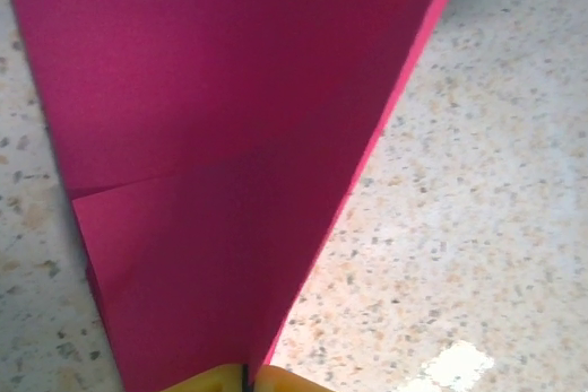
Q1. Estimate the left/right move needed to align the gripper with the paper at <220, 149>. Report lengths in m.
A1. left 0.008

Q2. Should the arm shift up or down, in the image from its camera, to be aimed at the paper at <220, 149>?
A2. up

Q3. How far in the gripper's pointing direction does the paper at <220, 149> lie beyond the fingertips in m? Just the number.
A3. 0.042

